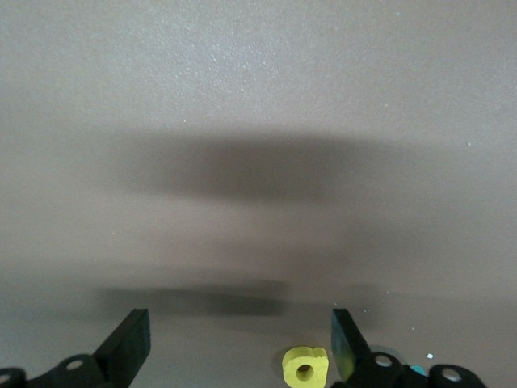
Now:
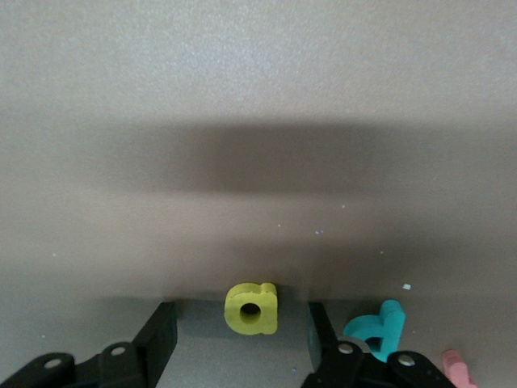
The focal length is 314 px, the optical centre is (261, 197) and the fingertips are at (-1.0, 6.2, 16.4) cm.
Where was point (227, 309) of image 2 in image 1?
[287, 369]
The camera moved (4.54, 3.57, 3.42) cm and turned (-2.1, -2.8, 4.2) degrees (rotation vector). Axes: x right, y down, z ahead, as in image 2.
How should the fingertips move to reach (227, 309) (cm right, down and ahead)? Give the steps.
Match in image 1: (287, 369)
Lens distortion: small
With the camera's turn undone = (287, 369) rotated by (2.1, 2.8, -4.2) degrees = (314, 352)
Disparity in x = 314 - 227 = 87 px
Pixels from centre = 314 - 261 = 53 px
Depth = (focal length * move right - pixels from centre * move ahead) / disparity = (314 * 4.54 - 53 * 3.42) / 87 = (1425.56 - 181.26) / 87 = 1244.3 / 87 = 14.3 cm
Right of the camera = (x - centre x) * depth / focal length = (227 - 261) * 14.3 / 314 = -1.5 cm
Down from the camera = (y - centre y) * depth / focal length = (309 - 197) * 14.3 / 314 = 5.1 cm
From the fingertips = (right, down, depth) - fingertips = (-1.5, 5.1, 14.3) - (-1.0, 6.2, 16.4) = (-0.5, -1.1, -2.1) cm
Between the fingers? maybe
